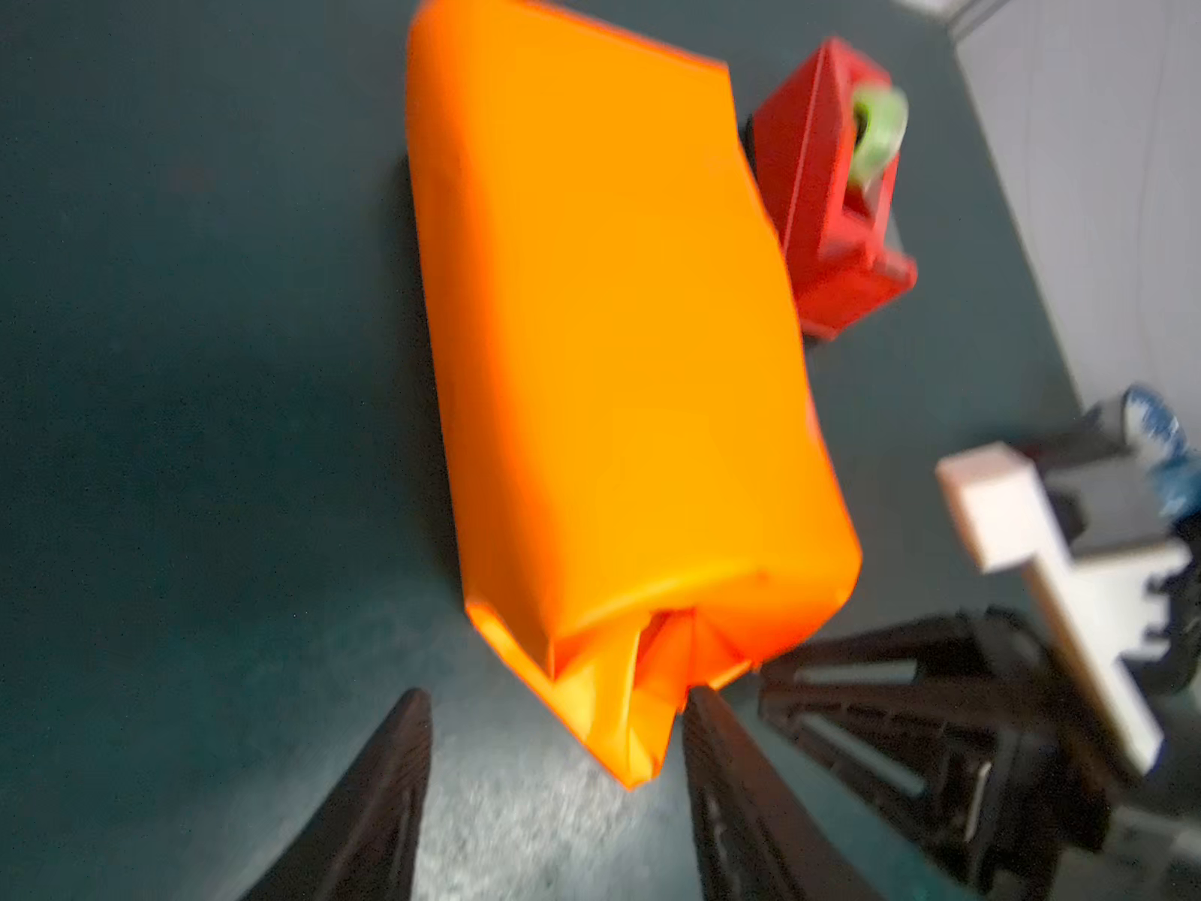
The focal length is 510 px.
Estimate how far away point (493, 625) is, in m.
0.195
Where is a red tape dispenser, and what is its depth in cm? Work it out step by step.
Location: (826, 211)
Opposite edges: (806, 60), (881, 306)
Size in the image = √((881 - 806)² + (306 - 60)²) = 257 px
Actual size ≈ 15.3 cm
Distance from the camera = focal length × actual size / size in the image = 510 × 15.3 / 257 = 30.4 cm
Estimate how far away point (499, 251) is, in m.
0.161
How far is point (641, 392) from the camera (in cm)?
16.6
